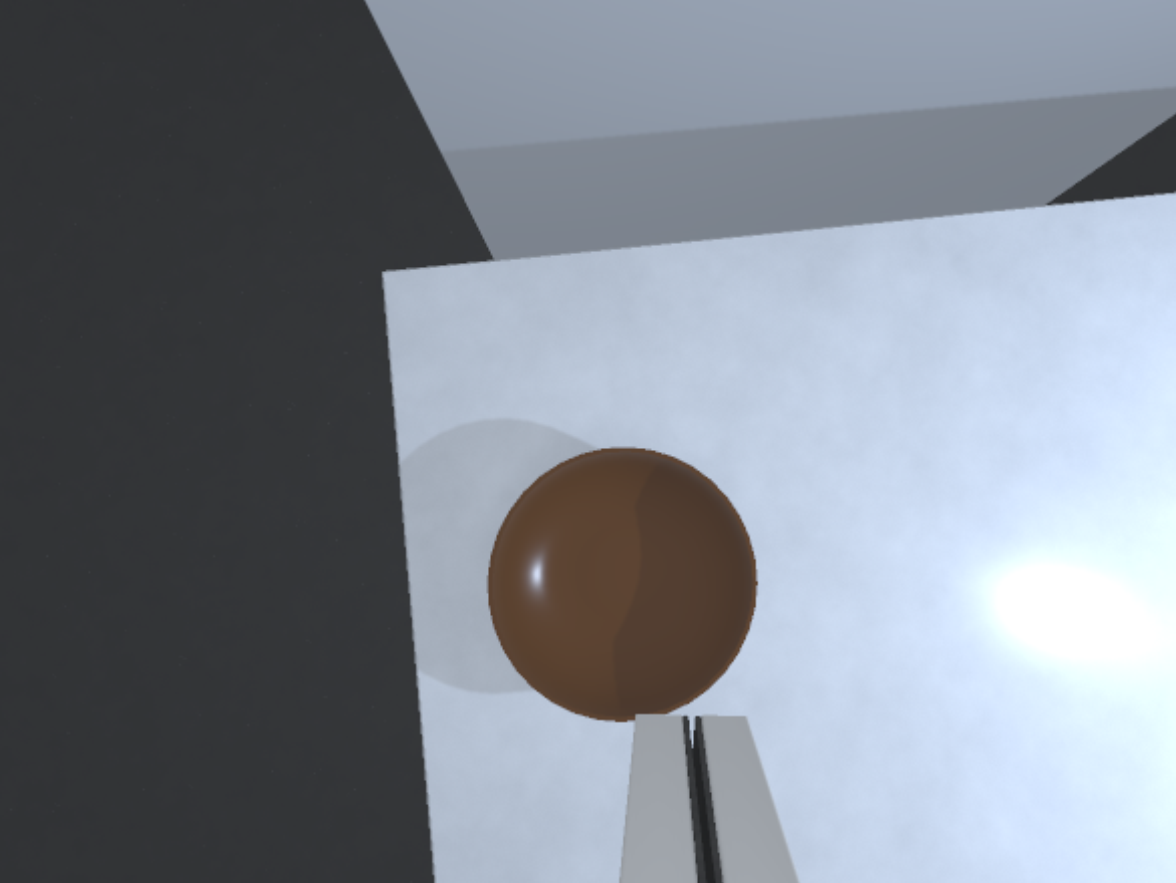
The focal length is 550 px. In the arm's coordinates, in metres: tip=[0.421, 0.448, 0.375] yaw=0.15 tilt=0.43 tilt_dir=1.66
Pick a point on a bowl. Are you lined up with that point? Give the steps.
Bowl: pixel (622, 584)
Spot straight below the gripper: (632, 562)
Gap right in the image ≈ -0.007 m
Gap up in the image ≈ -0.016 m
Image right, in the arm's axes = (cos(yaw), sin(yaw)) = (cos(0.15), sin(0.15)) = (0.989, 0.149)
Image up, in the arm's axes = (-sin(yaw), cos(yaw)) = (-0.149, 0.989)
Move = gap right × image right + gap up × image up = -0.007 × (0.989, 0.149) + (-0.016) × (-0.149, 0.989) = (-0.005, -0.017) m
Goal = tip + move = (0.421, 0.448) + (-0.005, -0.017) = (0.416, 0.431) m
Length of the move = √((-0.005)² + (-0.017)²) = 0.018 m
Lined up (within 0.02 m)? 0.018 < 0.02, so yes
